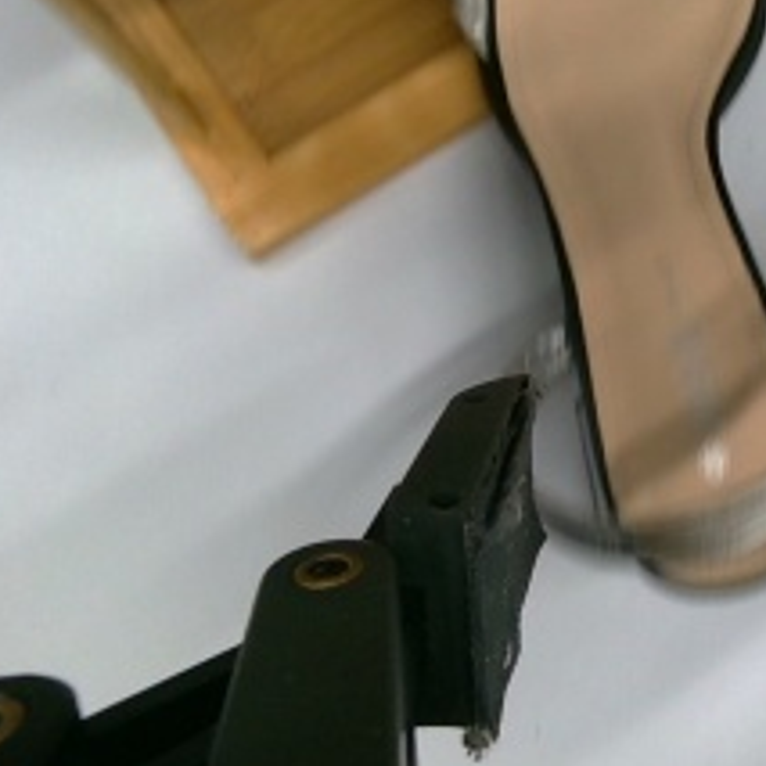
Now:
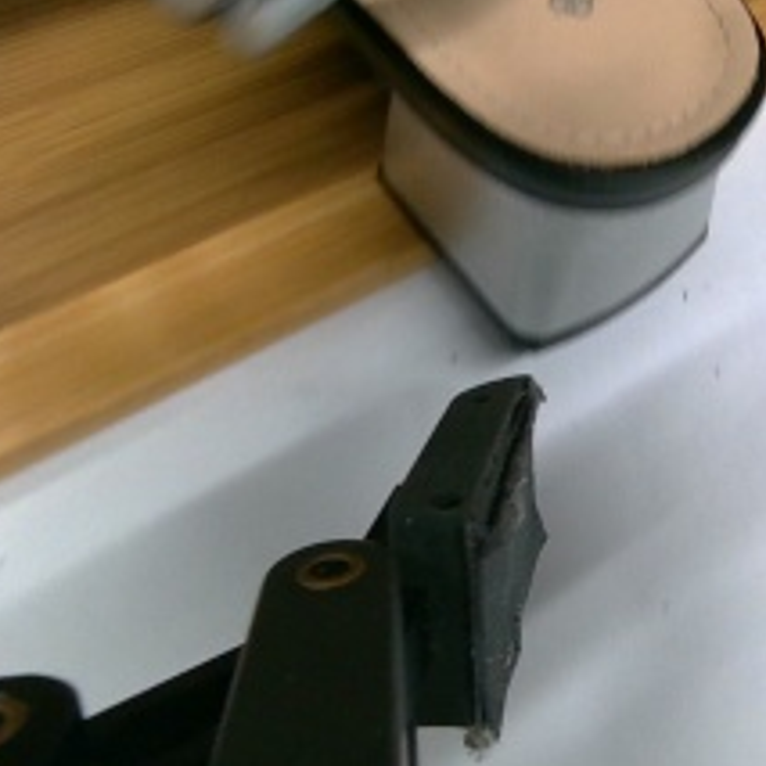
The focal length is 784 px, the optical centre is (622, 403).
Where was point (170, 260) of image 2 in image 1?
[401, 84]
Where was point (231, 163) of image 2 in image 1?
[426, 16]
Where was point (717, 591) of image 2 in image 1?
hidden
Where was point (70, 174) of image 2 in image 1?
[331, 31]
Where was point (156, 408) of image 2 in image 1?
[400, 180]
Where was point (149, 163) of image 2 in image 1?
[376, 20]
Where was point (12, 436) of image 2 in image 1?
[331, 195]
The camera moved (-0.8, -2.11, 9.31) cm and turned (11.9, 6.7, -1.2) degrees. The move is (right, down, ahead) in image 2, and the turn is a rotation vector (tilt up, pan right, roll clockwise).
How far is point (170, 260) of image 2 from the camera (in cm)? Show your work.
Same point in image 1: (401, 84)
Lens distortion: small
With the camera's turn undone = (401, 84) rotated by (-11.9, -6.7, 1.2) degrees = (320, 248)
Parallax in x = 320 - 170 = 150 px
Pixels from centre = 320 - 622 = -302 px
Depth = (focal length · move right - pixels from centre · move ahead) / parallax = (784 · (-0.8) - (-302) · 9.31) / 150 = (-627.2 - (-2811.62)) / 150 = 2184.42 / 150 = 14.6 cm
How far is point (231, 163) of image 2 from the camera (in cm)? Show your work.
Same point in image 1: (426, 16)
Lens distortion: small
With the camera's turn undone = (426, 16) rotated by (-11.9, -6.7, 1.2) degrees = (351, 188)
Parallax in x = 351 - 231 = 120 px
Pixels from centre = 351 - 622 = -271 px
Depth = (focal length · move right - pixels from centre · move ahead) / parallax = (784 · (-0.8) - (-271) · 9.31) / 120 = (-627.2 - (-2523.01)) / 120 = 1895.81 / 120 = 15.8 cm
